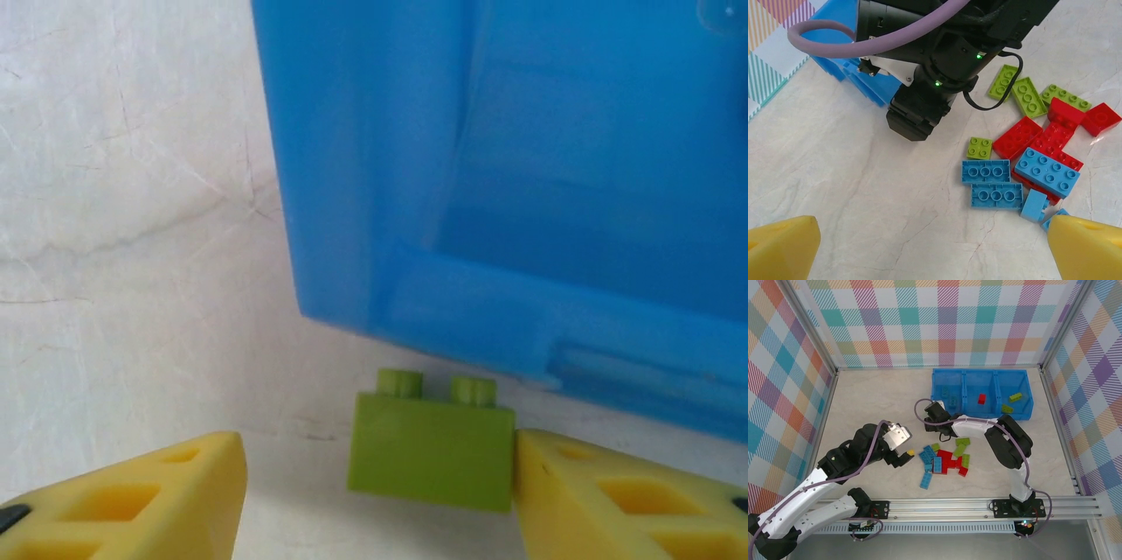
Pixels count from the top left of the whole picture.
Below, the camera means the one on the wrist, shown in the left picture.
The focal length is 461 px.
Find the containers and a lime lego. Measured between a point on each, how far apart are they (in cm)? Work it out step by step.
Containers: pixel (491, 175), depth ≈ 12.7 cm
Lime lego: pixel (428, 449), depth ≈ 8.8 cm
Difference in the image plane ≈ 6.6 cm
Depth difference = 12.7 − 8.8 = 3.9 cm
Total distance = √(difference in the image plane² + depth difference²) = √(6.6² + 3.9²) = 7.7 cm
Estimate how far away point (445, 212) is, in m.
0.13
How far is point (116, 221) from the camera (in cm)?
14.5
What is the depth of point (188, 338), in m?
0.13
